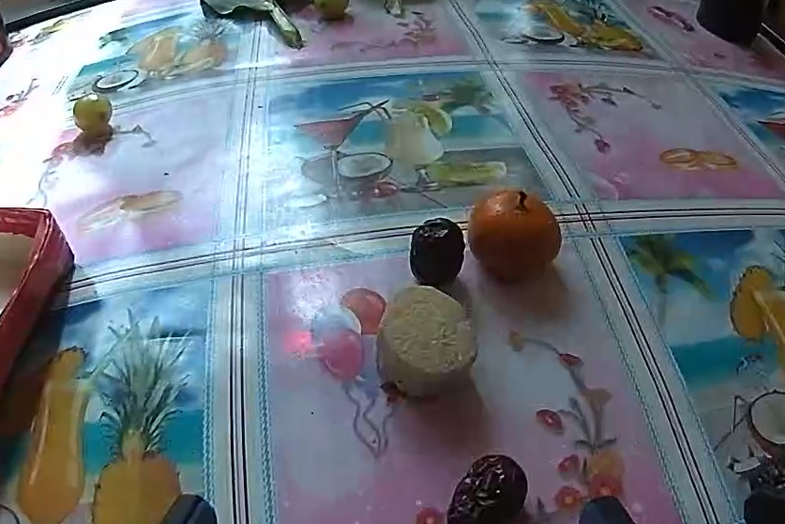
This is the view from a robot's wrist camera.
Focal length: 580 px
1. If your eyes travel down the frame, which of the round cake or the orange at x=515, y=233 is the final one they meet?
the round cake
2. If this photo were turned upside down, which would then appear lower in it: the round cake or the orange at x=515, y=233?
the orange
